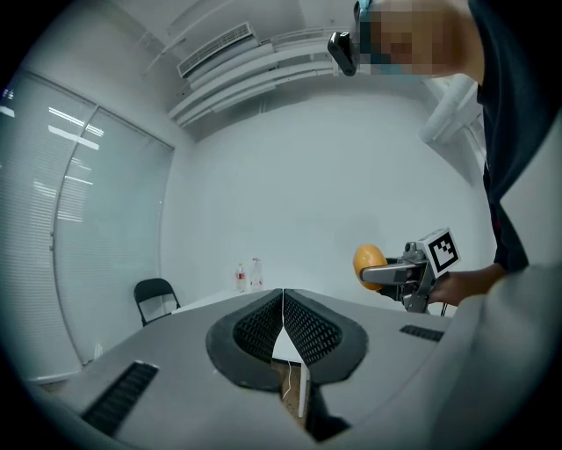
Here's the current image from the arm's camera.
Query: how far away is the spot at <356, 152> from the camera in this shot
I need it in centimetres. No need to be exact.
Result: Estimated at 97 cm.
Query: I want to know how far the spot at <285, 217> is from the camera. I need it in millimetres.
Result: 1071 mm or so.
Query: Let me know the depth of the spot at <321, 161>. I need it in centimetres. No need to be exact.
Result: Maybe 105 cm.
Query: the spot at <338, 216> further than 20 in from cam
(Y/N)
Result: Y
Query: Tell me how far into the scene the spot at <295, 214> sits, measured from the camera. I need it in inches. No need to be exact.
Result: Maybe 41 in.
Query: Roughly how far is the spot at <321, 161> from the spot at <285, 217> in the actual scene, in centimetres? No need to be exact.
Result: approx 57 cm
